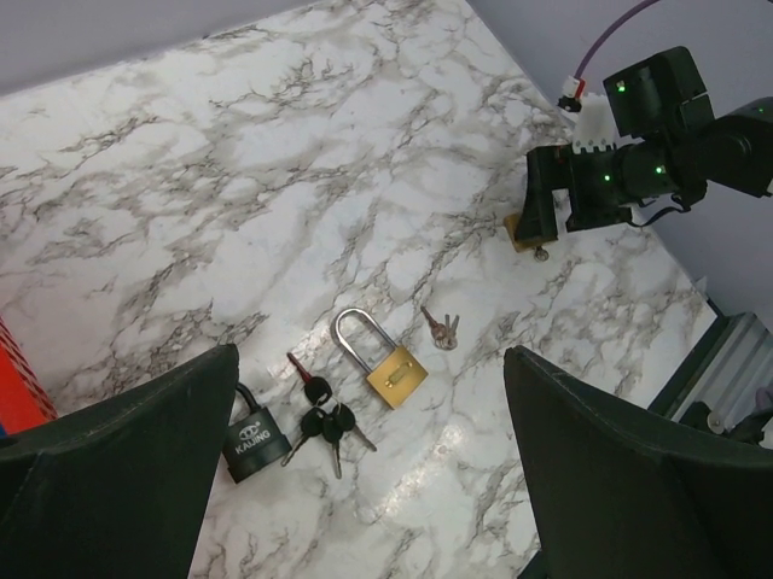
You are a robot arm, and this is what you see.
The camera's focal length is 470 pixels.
<question>How far should you strafe to line up with the black padlock? I need it in centimetres.</question>
<answer>left by 11.4</answer>
<question>What is the projected distance from the fingertips to the small key located at (x=342, y=413) along the approach direction? I need it in centimetres. Just the number.</question>
<answer>13.2</answer>
<question>Relative to the gripper, how far over to the left or right is the small key located at (x=342, y=413)? I need it in centimetres.</question>
<answer>left by 4.1</answer>
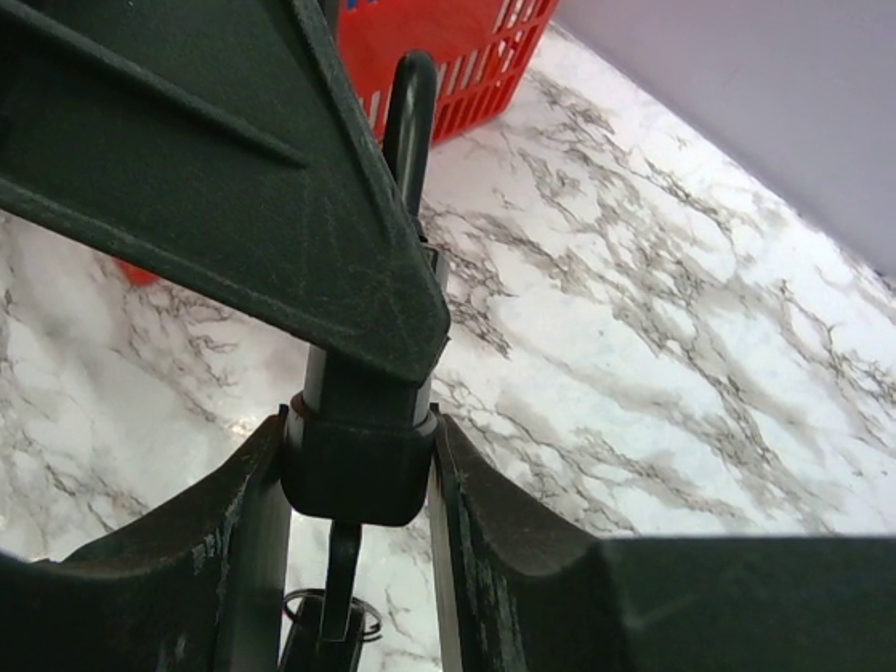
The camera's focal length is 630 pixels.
<question>How far should you strafe to line up with the red basket located at (x=481, y=15)? I need it in centimetres.</question>
<answer>right by 7.6</answer>
<question>What is the projected distance from the fingertips to the red basket located at (x=481, y=15) along the approach direction? I need it in centimetres. Just the number.</question>
<answer>38.7</answer>
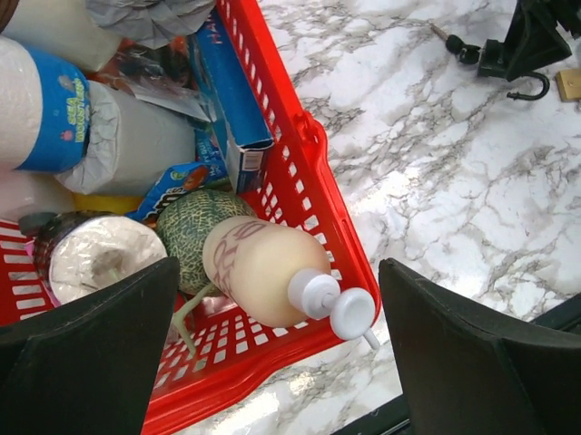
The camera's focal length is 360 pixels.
<question>How far should you strafe to line up with the red basket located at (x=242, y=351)? I need it in centimetres.</question>
<answer>left by 3.0</answer>
<question>What is the projected distance from the fingertips to the red basket along the approach direction? I need it in centimetres. Just the number.</question>
<answer>1.3</answer>
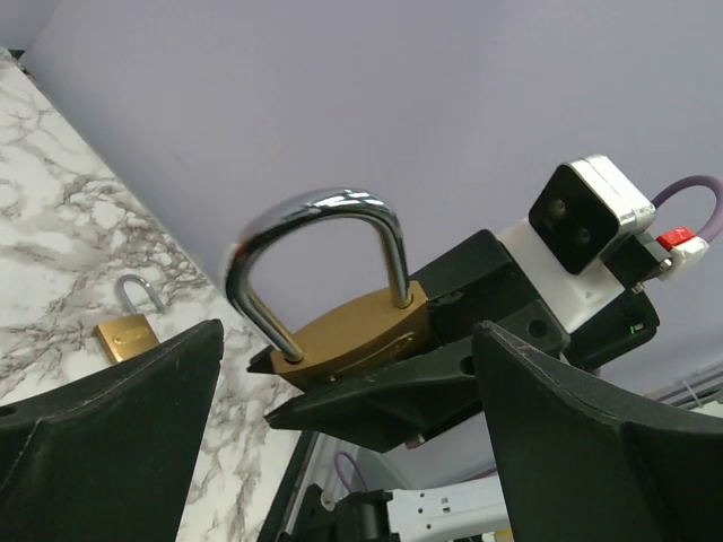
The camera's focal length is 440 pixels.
<question>How far should you strafe to line up with the brass padlock located at (x=377, y=328)? I need it in centimetres.</question>
<answer>right by 1.1</answer>
